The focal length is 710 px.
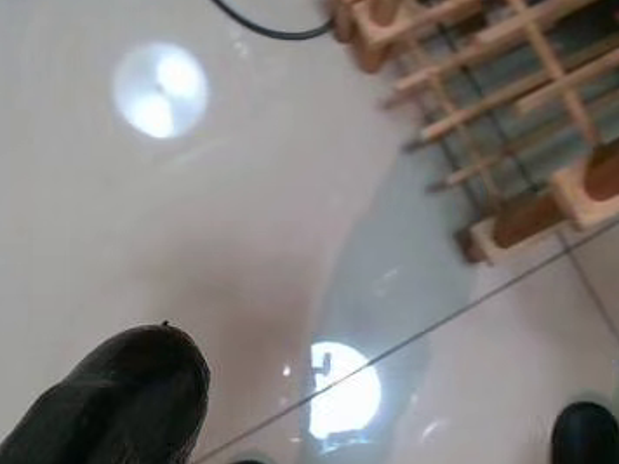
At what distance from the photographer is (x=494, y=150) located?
2.206 feet

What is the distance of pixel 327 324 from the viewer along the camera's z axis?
25.99 inches

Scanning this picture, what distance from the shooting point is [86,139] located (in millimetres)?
682

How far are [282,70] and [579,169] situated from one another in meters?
0.339

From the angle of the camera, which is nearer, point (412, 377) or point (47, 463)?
point (47, 463)

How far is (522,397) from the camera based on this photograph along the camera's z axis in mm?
647

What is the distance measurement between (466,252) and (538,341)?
10.9cm

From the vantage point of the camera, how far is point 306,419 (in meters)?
0.647

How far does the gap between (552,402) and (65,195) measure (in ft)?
1.621

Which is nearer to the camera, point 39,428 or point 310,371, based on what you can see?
point 39,428

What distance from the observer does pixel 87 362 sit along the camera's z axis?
0.284 ft

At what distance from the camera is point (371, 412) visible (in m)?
0.648

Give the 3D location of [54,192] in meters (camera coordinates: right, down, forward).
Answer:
(-0.232, -0.034, 0.676)

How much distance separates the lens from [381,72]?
0.682 metres

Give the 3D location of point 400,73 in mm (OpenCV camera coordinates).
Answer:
(87, -148, 682)

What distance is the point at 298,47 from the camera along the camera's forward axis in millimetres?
687

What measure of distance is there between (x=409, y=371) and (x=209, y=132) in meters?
0.291

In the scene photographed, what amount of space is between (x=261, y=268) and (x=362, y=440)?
0.186 m

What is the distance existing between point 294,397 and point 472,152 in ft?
0.934

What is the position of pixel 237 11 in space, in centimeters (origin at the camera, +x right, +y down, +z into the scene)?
(-6.6, -20.4, 69.3)

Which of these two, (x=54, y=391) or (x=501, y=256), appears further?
(x=501, y=256)
